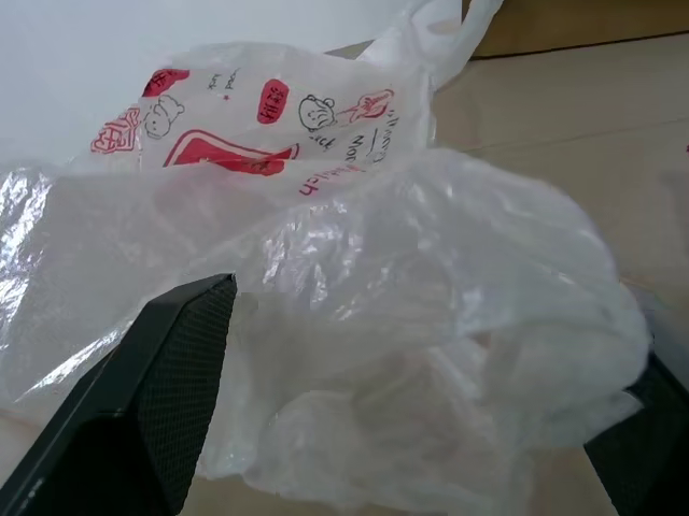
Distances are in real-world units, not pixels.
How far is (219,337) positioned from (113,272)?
0.174 ft

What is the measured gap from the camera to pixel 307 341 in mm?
97

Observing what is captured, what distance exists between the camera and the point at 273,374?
10.3 centimetres

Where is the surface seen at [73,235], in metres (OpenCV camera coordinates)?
(-0.080, -0.007, 0.123)

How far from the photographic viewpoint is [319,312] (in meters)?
0.095

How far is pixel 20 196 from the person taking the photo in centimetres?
12.8

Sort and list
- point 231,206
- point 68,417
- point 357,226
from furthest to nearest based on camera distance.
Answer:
point 231,206
point 357,226
point 68,417

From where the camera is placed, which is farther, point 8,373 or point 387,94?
point 387,94

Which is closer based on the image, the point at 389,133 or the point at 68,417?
the point at 68,417

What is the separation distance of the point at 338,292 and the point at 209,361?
30 mm

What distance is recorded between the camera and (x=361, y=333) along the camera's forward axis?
3.64 inches

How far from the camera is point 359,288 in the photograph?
0.301ft

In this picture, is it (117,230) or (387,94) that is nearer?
(117,230)

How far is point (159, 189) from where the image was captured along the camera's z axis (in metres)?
0.131

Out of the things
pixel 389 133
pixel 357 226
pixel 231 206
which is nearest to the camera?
pixel 357 226

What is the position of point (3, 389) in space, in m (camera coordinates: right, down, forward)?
(-0.087, 0.033, 0.106)

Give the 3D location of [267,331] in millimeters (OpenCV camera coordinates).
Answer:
(-19, 17, 102)

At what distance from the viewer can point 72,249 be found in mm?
122

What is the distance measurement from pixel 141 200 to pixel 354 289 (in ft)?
0.255

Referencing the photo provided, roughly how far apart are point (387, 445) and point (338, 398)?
0.016 meters

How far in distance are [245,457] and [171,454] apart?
0.042 m

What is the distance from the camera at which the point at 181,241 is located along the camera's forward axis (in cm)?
12.7

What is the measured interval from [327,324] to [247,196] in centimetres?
6.3
